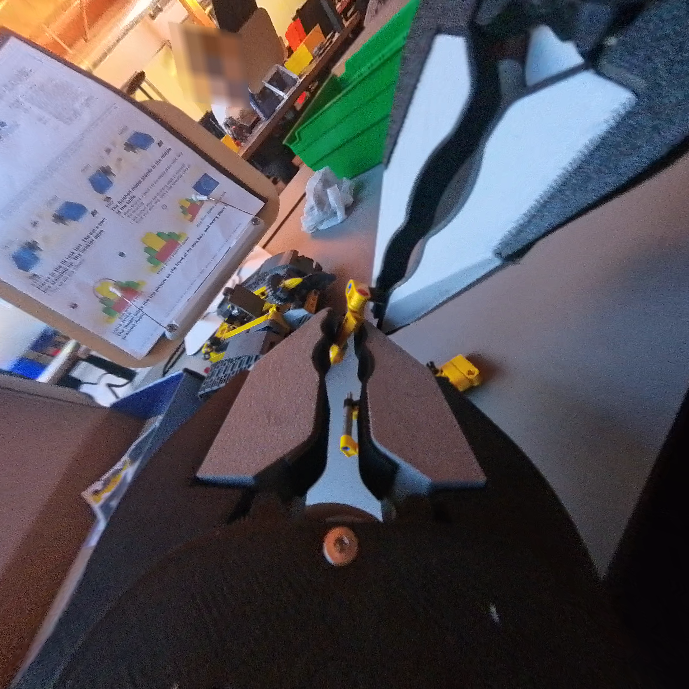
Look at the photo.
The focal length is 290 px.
| more remote of the point at (306, 22) and the point at (594, 369) | the point at (306, 22) |
| viewer distance to the point at (310, 190) | 17 inches |
| estimated depth of the point at (636, 390) | 5 inches |
| the point at (664, 229) z-depth | 6 inches |
| the point at (145, 439) range from camera | 16 inches |
